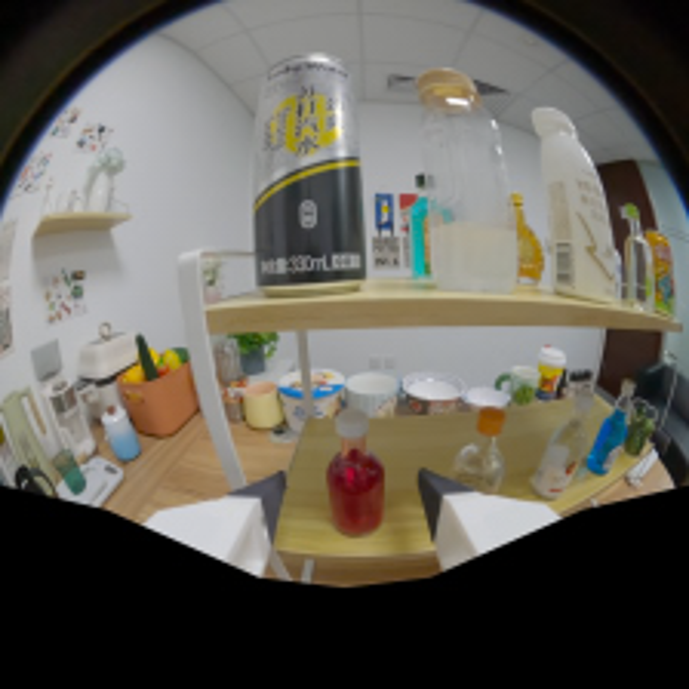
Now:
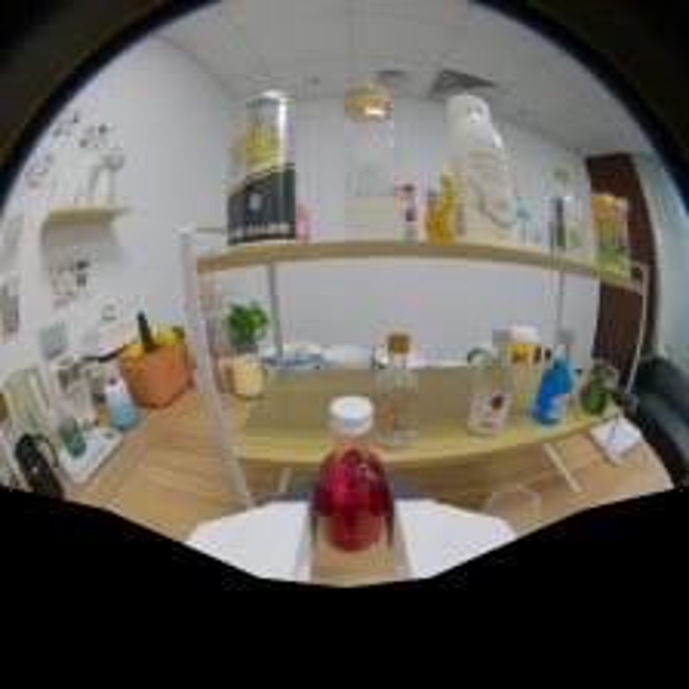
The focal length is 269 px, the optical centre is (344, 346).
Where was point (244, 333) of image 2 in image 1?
[253, 350]
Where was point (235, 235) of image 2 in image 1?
[272, 268]
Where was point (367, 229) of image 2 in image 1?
[478, 272]
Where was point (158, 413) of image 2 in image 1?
[162, 445]
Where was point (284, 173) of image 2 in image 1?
[347, 172]
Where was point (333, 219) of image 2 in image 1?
hidden
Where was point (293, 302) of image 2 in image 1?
hidden
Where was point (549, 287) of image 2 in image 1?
hidden
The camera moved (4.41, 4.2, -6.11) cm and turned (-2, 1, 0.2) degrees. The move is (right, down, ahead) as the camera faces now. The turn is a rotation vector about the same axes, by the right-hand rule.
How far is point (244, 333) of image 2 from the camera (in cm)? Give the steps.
Match in image 1: (253, 350)
Lens distortion: small
Corrected for the turn = (253, 350) rotated by (2, -1, -0.2) degrees = (248, 341)
Parallax in y = 341 − 333 = 8 px, too small to triangulate
Depth by eye ≈ 134.8 cm
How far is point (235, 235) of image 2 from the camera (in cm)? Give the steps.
Match in image 1: (272, 268)
Lens distortion: too large to triangulate
Depth by eye ≈ 16.8 cm
